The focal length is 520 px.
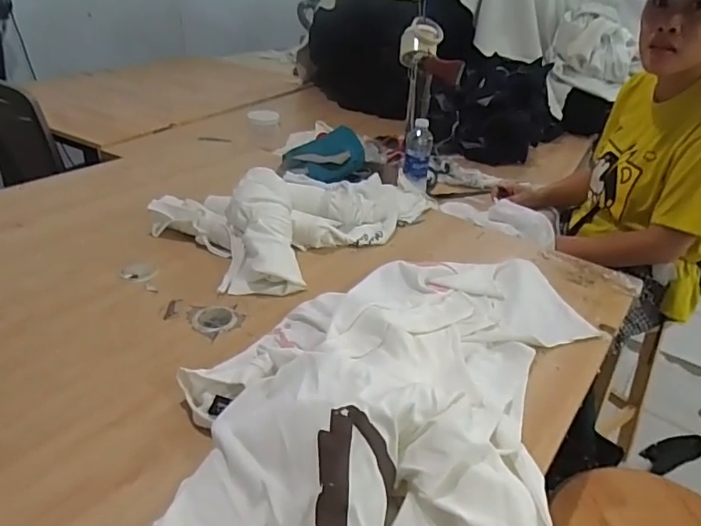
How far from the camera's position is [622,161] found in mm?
1103

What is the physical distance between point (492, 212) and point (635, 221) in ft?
0.97

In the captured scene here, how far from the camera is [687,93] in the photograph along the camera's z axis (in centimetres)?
100.6

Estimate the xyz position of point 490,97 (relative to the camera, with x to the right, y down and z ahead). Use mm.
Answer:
(421, -496, 1553)

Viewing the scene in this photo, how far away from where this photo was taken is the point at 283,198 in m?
0.93

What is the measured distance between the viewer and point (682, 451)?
1606mm

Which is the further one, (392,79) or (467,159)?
(392,79)

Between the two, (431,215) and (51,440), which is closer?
(51,440)

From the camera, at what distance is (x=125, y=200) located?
3.613 feet

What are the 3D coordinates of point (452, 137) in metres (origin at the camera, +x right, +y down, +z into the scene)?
(0.323, -0.395, 1.634)

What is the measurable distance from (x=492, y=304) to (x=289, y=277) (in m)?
0.34

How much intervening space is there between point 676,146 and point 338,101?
4.389ft

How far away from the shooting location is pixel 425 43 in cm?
140.4

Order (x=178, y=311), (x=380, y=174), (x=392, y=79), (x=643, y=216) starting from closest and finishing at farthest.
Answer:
(x=178, y=311)
(x=643, y=216)
(x=380, y=174)
(x=392, y=79)

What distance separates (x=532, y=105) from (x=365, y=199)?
0.90m

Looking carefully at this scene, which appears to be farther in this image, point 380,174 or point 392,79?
point 392,79

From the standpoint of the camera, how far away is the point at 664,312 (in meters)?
1.10

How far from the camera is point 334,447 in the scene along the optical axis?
49.1cm

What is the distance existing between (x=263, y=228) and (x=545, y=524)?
58.6 cm

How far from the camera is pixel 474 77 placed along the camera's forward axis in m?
1.79

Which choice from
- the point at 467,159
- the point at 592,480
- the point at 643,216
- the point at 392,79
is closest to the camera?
the point at 592,480

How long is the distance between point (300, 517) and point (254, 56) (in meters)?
2.42

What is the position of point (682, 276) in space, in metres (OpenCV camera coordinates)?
(0.691, 0.027, 1.077)
